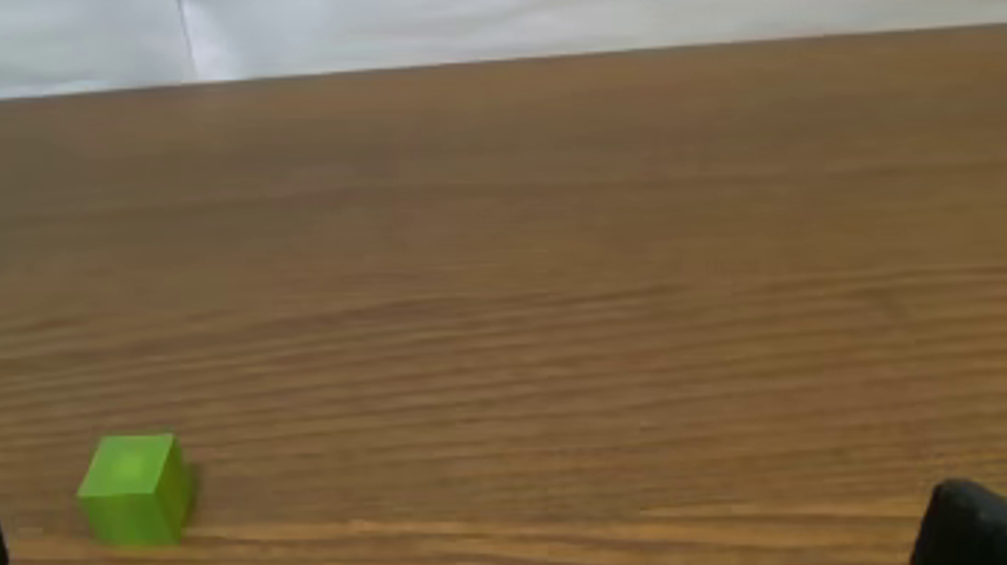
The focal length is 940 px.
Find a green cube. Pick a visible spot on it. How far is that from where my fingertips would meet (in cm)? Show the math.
Where the fingertips would meet: at (461, 517), depth ≈ 9.8 cm
Green cube: at (133, 488), depth ≈ 30.5 cm
Forward = object depth − fingertip depth = 30.5 − 9.8 = 20.7 cm
Right of the fingertips ≈ -10.6 cm
Down from the fingertips ≈ 5.2 cm
Straight-line distance = √(forward² + right² + down²) = √(20.7² + (-10.6)² + 5.2²) = 23.8 cm
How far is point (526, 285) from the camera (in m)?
0.42
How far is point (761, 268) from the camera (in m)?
0.41
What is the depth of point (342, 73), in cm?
64.5
